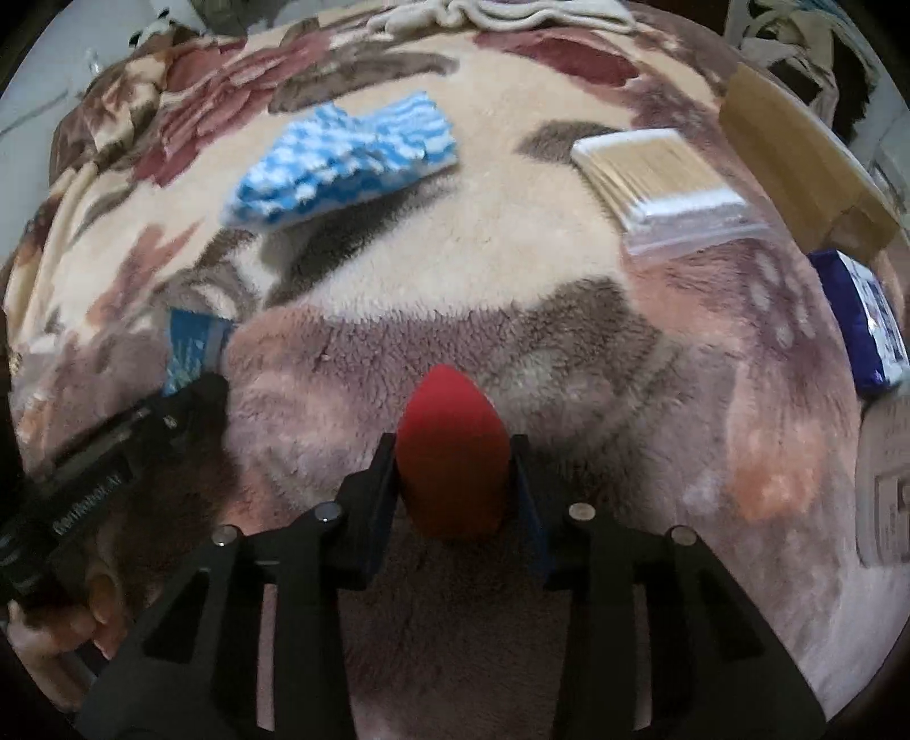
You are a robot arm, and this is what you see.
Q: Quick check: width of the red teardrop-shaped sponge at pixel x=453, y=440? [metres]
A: 0.033 m.
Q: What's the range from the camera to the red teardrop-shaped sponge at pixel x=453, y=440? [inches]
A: 3.9 in.
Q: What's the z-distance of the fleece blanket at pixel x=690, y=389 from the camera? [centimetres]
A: 10.9 cm.
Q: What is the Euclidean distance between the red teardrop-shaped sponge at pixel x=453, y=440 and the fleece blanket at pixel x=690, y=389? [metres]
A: 0.091 m.
